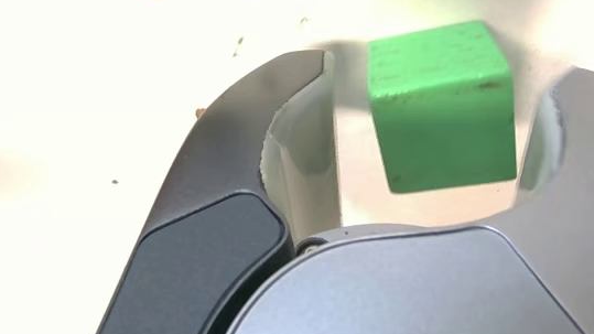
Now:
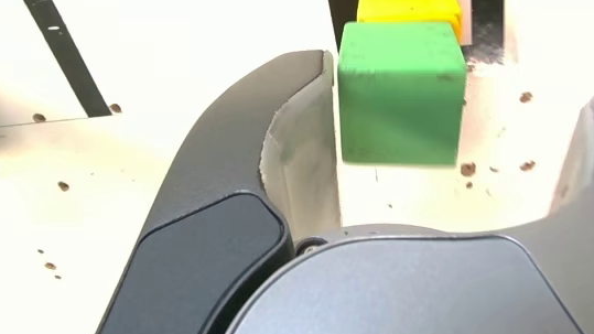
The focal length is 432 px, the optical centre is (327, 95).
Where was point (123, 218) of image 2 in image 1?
out of view
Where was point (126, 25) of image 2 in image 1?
out of view
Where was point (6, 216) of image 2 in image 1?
out of view
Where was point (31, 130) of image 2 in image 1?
out of view
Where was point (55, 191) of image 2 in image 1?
out of view
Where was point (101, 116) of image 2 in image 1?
out of view
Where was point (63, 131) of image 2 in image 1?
out of view
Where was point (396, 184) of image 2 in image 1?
[109, 145]
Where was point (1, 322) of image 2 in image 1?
out of view
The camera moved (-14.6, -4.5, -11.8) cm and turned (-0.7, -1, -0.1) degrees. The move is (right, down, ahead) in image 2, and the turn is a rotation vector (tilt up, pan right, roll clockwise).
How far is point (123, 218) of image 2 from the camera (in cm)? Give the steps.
Same point in image 1: out of view, so can't triangulate
Depth by eye ≈ 36.4 cm
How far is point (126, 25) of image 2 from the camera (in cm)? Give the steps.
Same point in image 1: out of view, so can't triangulate
Depth by eye ≈ 27.0 cm
